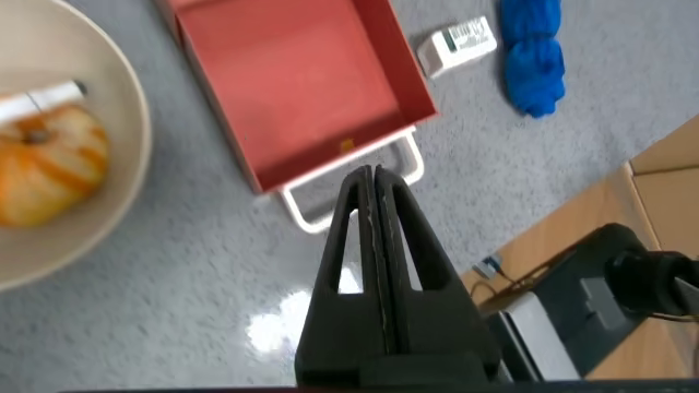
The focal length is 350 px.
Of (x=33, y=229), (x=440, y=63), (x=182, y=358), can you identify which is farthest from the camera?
(x=440, y=63)

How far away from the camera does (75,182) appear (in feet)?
0.88

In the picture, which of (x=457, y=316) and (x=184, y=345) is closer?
(x=457, y=316)

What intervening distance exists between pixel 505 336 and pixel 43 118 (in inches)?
21.82

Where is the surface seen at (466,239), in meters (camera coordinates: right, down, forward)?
(0.150, 0.054, 0.425)

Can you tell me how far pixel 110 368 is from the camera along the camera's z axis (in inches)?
11.84

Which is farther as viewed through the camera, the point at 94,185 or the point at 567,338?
the point at 567,338

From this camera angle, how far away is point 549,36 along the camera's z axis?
42.7 cm

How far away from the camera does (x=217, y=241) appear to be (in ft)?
1.10

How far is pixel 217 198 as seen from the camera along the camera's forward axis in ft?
1.11

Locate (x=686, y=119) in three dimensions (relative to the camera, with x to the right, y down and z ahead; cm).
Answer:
(57.2, -12.6, 58.2)

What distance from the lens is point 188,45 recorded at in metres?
0.30

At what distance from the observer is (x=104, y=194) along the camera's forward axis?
11.07 inches

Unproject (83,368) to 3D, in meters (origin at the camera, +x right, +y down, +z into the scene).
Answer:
(-0.219, 0.146, 0.295)

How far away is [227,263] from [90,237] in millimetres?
130

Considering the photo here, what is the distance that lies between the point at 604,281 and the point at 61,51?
2.236 ft

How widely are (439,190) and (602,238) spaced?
0.31 metres

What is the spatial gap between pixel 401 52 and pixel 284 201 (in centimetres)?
19.8

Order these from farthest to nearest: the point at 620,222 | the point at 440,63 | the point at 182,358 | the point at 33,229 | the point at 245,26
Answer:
the point at 620,222 → the point at 440,63 → the point at 245,26 → the point at 182,358 → the point at 33,229

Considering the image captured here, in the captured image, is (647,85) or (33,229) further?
(647,85)

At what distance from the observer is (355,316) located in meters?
0.07

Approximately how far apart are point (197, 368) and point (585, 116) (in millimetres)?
589

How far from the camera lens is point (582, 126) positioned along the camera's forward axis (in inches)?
19.82
